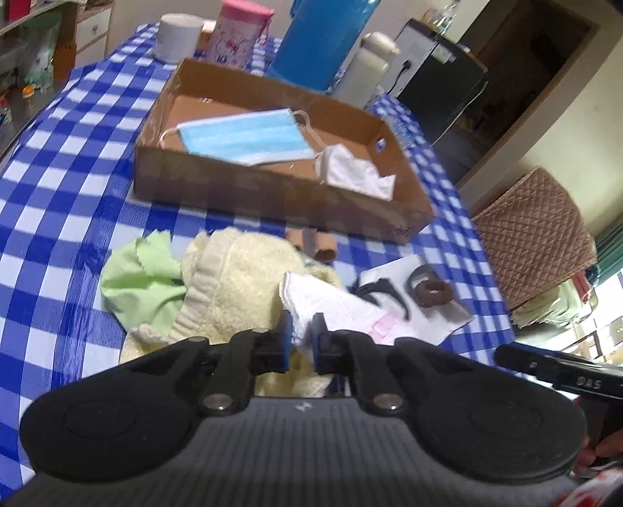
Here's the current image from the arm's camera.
[request] Which is at less depth: the cream fluffy towel at x=241, y=280 or the cardboard box at x=272, y=195?
[reply] The cream fluffy towel
[request] Which is at less depth: the green cloth at x=144, y=277 or the blue face mask at x=245, y=136?
[reply] The green cloth
[request] Which is at less depth: the surface at x=246, y=317 or the white cloth at x=358, y=171?
[reply] The surface at x=246, y=317
[request] Which is at less depth: the surface at x=173, y=263 or the surface at x=188, y=179?
[reply] The surface at x=173, y=263
[request] Which is at less depth: the surface at x=274, y=164 or the surface at x=251, y=193?
[reply] The surface at x=251, y=193
[request] Which is at less depth: the surface at x=162, y=383 or the surface at x=92, y=149?
[reply] The surface at x=162, y=383
